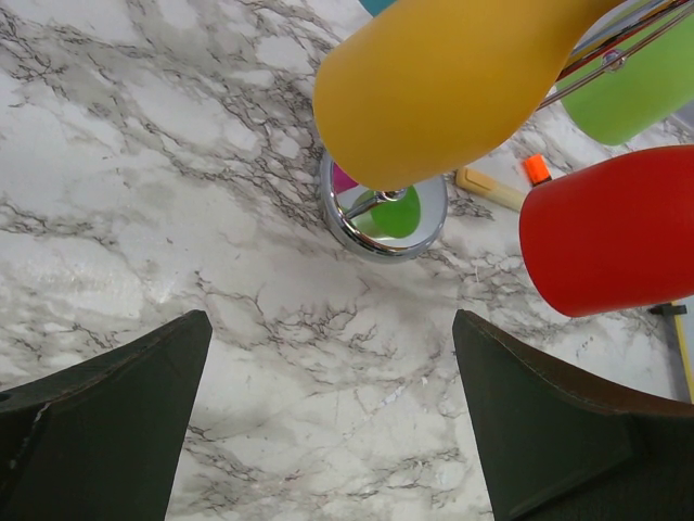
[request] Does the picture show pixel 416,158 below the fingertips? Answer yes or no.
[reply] No.
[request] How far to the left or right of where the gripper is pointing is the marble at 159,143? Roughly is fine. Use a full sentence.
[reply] Lining my fingers up with the marble at 159,143 takes a sideways move of 0.15 m left.
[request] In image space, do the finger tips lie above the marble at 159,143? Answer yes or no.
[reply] No.
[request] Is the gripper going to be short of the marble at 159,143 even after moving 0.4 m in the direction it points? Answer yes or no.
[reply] no
